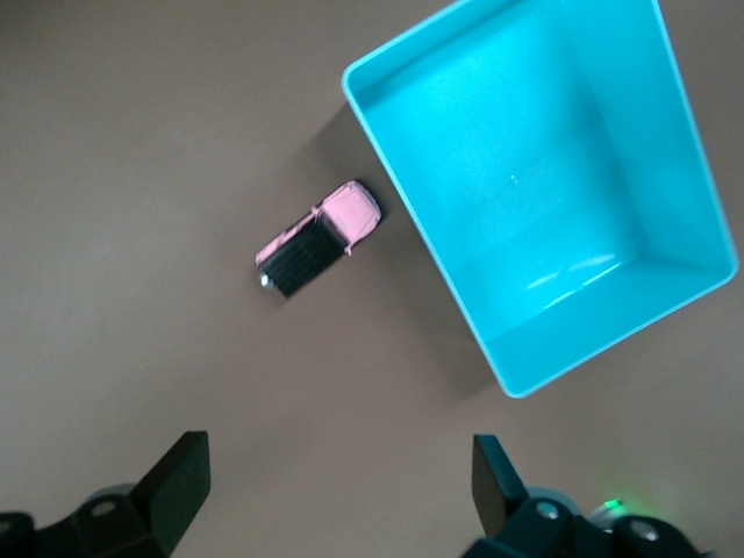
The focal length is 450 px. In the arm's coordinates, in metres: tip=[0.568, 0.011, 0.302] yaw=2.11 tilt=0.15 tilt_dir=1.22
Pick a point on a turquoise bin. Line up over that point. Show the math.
Turquoise bin: pixel (528, 124)
Going straight down, the gripper lands at: (333, 274)
Offset right in the image ≈ 0.191 m
Offset up in the image ≈ 0.141 m
Image right, in the arm's axes = (cos(yaw), sin(yaw)) = (cos(2.11), sin(2.11)) = (-0.513, 0.858)
Image up, in the arm's axes = (-sin(yaw), cos(yaw)) = (-0.858, -0.513)
Move = offset right × image right + offset up × image up = 0.191 × (-0.513, 0.858) + 0.141 × (-0.858, -0.513) = (-0.219, 0.092) m
New position = tip + move = (0.568, 0.011) + (-0.219, 0.092) = (0.349, 0.103) m
Length of the move = √((-0.219)² + 0.092²) = 0.238 m
Lined up before the move (within 0.02 m)? 0.238 ≥ 0.02, so no
